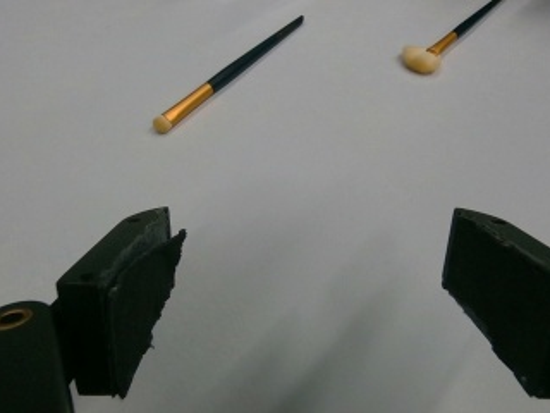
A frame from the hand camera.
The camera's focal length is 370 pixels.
Which is at a greater distance from the camera, point (518, 52) or point (361, 207)? Ranking point (518, 52) and point (361, 207) by depth, the farther comes out as point (518, 52).
In three-dimensional space, how far apart are point (317, 129) and point (518, 52)? (Unit: m) In the real scene, point (317, 129) and point (518, 52) are separated by 0.18 m, point to point.
Guess how far point (444, 350) is from the lens. (Unit: m) The depth of point (444, 350) is 0.14 m.
Are the camera and point (317, 129) separated by more than 0.11 m? Yes
How far is point (530, 67) from where the picture was taken? (Unit: m) Looking through the camera, point (530, 67) is about 0.26 m away.
Has point (310, 112) got more than 0.5 m of space between it and the camera? No
Estimate the camera's range to point (55, 129). (Unit: m) Point (55, 129) sits 0.20 m from the camera.
